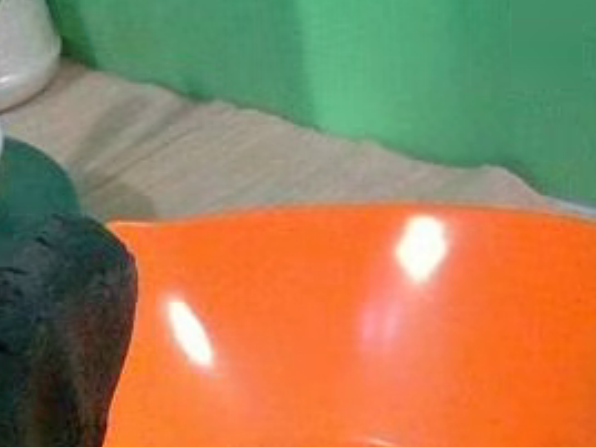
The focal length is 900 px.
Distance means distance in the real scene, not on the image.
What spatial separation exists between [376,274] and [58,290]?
176mm

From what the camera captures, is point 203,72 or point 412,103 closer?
point 412,103

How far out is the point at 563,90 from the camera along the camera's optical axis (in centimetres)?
32.7

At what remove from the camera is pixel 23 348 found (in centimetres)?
7.5

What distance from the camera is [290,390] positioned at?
25.9 centimetres

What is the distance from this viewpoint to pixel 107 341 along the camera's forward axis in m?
0.093

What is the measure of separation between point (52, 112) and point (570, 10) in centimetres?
29.2

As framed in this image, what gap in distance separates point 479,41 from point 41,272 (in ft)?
0.934

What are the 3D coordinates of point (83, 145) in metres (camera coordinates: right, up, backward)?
(-0.105, 0.039, -0.455)

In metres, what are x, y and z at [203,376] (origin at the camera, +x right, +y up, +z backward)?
(-0.026, -0.043, -0.257)

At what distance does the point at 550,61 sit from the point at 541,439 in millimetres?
156

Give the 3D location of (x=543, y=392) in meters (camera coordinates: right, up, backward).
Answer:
(0.062, -0.042, -0.225)

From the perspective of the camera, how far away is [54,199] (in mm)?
357

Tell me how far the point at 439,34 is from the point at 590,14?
0.067 metres

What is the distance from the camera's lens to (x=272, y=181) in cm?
39.8

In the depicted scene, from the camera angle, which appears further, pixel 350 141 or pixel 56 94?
pixel 56 94

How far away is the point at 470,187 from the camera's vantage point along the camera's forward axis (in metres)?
0.365

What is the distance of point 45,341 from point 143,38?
42.9 centimetres

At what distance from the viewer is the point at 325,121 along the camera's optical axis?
42.4 centimetres

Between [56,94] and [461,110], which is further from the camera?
[56,94]

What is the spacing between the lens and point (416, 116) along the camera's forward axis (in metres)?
0.384
